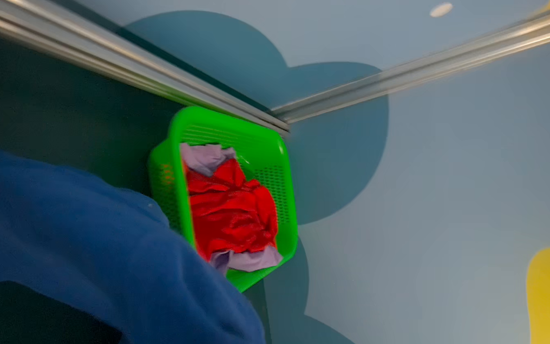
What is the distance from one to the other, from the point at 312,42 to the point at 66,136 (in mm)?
359

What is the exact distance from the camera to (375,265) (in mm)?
605

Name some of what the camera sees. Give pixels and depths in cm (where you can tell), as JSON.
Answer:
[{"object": "red t-shirt", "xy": [233, 211], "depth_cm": 44.2}, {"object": "bright green mesh basket", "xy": [284, 177]}]

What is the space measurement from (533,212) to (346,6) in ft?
1.456

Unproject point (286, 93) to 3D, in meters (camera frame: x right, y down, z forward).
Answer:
(0.021, -0.154, 0.603)

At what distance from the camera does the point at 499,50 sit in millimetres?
509

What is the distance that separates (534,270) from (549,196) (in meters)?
0.117

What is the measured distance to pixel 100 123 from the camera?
338 millimetres

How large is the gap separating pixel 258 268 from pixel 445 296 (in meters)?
0.372

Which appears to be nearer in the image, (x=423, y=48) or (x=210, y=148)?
(x=210, y=148)

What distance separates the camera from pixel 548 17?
0.473 meters

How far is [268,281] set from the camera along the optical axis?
0.713 meters

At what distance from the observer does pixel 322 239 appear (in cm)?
65.7

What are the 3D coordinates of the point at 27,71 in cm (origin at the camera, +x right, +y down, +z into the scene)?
(-26.3, -9.9, 27.4)

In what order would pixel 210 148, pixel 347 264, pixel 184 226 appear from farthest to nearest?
pixel 347 264, pixel 210 148, pixel 184 226

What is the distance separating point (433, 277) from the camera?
1.823 ft

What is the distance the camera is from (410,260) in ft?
1.886

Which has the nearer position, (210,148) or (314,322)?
(210,148)
